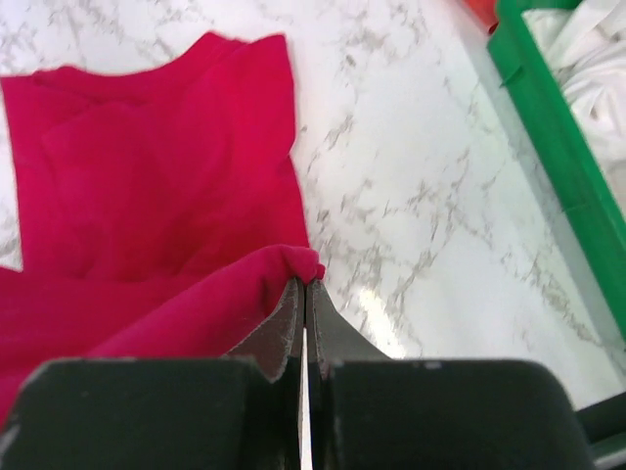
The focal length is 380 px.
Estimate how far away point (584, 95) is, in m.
0.30
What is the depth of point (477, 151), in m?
0.35
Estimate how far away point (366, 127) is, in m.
0.35
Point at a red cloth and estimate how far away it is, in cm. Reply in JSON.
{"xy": [161, 217], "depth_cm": 31.1}
